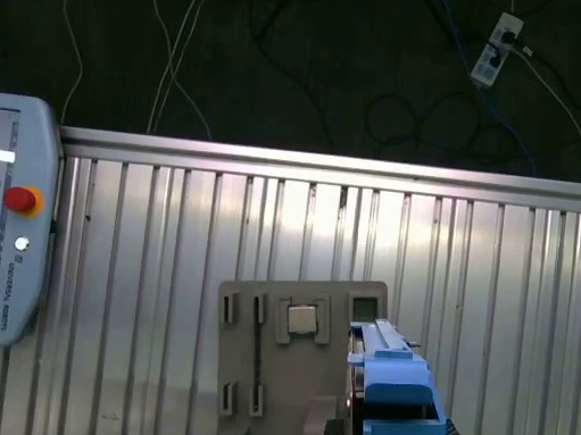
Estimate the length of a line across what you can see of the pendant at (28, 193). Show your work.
Real span ≈ 27.2 cm
Edges: (28, 97), (28, 326)
Span in the image = 326 - 97 = 229 px
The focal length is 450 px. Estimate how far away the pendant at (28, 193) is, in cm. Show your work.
Depth = focal length × real span / span in the image = 450 × 27.2 / 229 = 53.4 cm
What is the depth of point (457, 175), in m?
0.568
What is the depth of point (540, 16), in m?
1.412
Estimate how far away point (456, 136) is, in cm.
141.0
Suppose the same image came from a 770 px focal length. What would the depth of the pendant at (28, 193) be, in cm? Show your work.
Depth = focal length × real span / span in the image = 770 × 27.2 / 229 = 91.5 cm
